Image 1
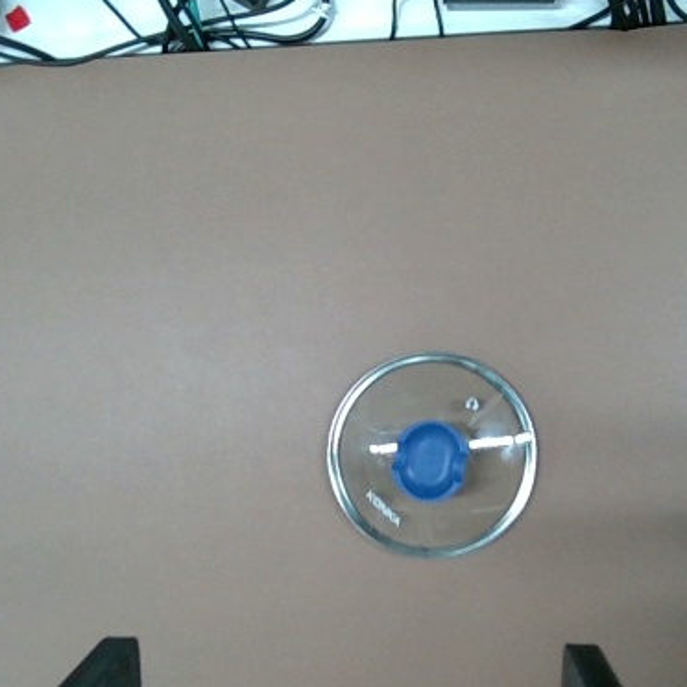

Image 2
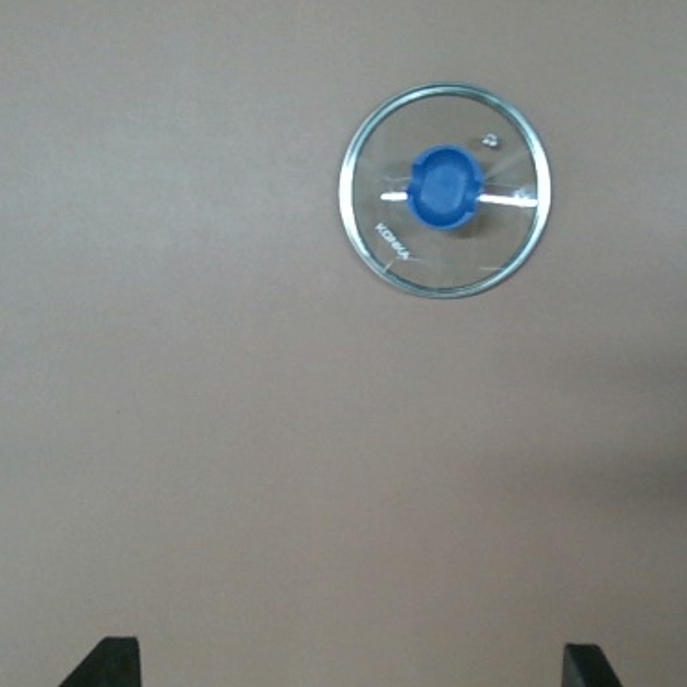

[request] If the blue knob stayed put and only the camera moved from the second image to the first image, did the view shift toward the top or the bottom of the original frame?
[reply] The top
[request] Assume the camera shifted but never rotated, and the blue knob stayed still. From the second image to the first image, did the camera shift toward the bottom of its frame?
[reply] No
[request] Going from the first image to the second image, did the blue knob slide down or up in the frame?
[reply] Up
